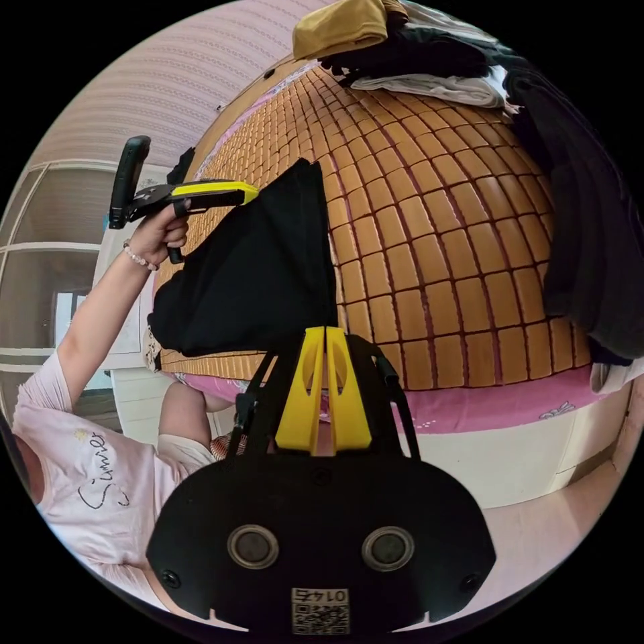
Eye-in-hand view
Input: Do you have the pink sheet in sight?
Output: yes
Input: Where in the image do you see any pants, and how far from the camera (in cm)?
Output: (256, 274), 23.8 cm
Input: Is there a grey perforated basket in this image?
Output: no
